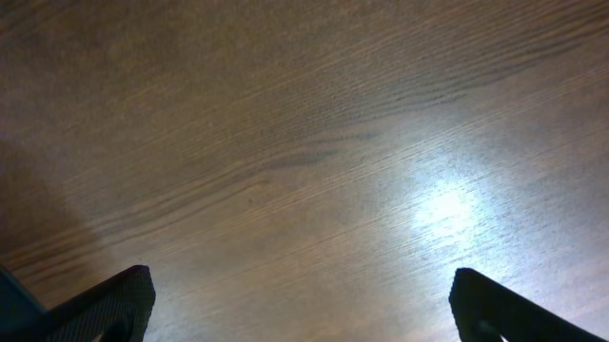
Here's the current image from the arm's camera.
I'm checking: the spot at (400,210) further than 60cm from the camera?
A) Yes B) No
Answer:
B)
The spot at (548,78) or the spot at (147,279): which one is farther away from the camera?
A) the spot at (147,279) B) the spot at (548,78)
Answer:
B)
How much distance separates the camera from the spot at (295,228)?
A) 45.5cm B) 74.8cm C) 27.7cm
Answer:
C)
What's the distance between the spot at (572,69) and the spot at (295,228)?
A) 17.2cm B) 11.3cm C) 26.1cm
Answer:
C)
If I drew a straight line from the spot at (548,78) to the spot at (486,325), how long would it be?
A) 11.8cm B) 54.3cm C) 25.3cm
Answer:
C)
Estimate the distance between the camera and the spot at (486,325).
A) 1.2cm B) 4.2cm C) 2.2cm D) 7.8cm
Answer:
D)
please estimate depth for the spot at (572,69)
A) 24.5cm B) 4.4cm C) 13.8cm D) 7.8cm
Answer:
A)
